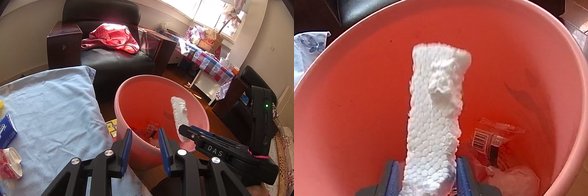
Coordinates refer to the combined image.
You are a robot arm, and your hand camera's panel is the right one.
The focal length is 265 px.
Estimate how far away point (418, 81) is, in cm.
14.1
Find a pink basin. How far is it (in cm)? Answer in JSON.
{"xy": [584, 81], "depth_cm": 12.3}
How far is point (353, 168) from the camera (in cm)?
23.5
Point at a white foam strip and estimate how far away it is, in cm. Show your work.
Pixel: (434, 124)
Edges: (407, 133), (458, 138)
Size in the image = √((458 - 407)² + (138 - 133)²) = 51 px
True size ≈ 2.5 cm
Depth = focal length · true size / size in the image = 265 · 2.5 / 51 = 13.0 cm
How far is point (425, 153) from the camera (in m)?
0.123
